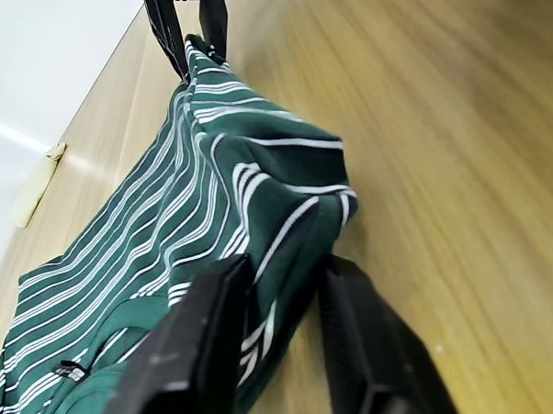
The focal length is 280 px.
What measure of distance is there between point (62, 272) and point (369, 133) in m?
0.326

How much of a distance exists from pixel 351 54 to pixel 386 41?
0.78 inches

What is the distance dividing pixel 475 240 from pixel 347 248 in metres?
0.044

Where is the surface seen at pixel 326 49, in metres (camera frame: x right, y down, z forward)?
(0.031, -0.099, 0.183)

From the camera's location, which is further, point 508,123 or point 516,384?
point 508,123

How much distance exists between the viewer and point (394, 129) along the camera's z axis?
127mm

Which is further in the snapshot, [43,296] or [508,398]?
[43,296]

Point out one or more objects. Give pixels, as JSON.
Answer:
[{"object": "plain white wall", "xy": [44, 45]}]

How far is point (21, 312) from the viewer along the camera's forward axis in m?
0.284

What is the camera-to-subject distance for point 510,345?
0.250 ft

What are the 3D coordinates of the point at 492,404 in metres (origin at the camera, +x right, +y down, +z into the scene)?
(0.061, 0.055, 0.073)

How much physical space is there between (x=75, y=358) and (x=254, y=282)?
0.198 m

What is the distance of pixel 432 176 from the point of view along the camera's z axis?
0.109 m

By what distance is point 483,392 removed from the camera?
0.246 feet

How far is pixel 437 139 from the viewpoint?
0.373 ft

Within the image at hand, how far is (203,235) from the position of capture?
155 mm

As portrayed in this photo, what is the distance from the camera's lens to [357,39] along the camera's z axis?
0.553ft

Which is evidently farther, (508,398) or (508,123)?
(508,123)
